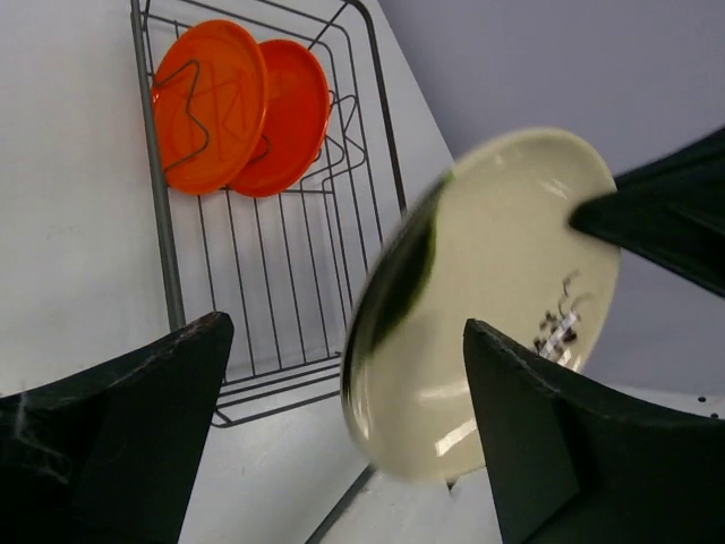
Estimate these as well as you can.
<question>How far off is the spot at (x=557, y=101) from whoever took this picture?</question>
<answer>Looks like 618 mm.</answer>
<question>how far away is the spot at (x=596, y=457) from the camera in this shot</question>
<answer>It's roughly 64 mm from the lens.</answer>
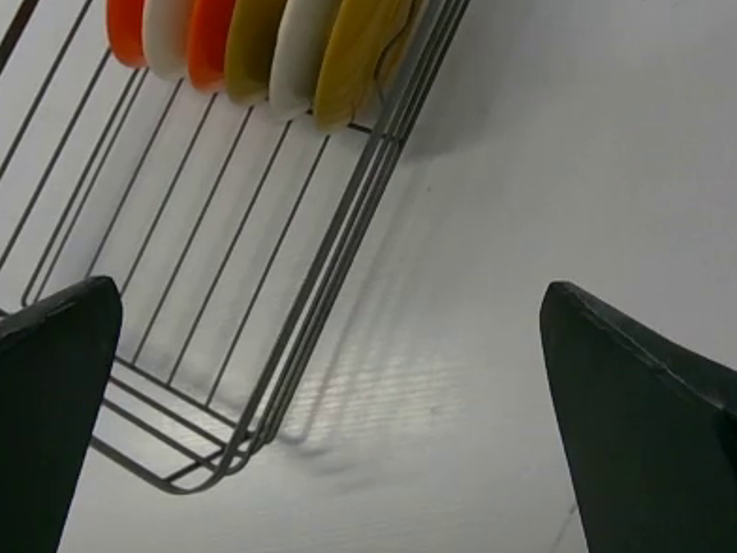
<question>How far off is the spot at (x=292, y=222) from whoever took this picture?</question>
<answer>Looks like 455 mm.</answer>
<question>how far away is the spot at (x=444, y=187) from the camera in this shot</question>
<answer>It's roughly 434 mm from the lens.</answer>
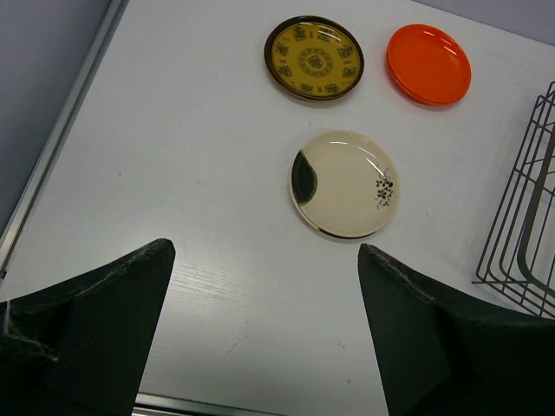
<question>How far off is the spot at (x=186, y=110) from whoever took this picture?</question>
<answer>Looks like 458 mm.</answer>
<question>how far away is the spot at (x=388, y=182) from the camera in this shot</question>
<answer>It's roughly 468 mm from the lens.</answer>
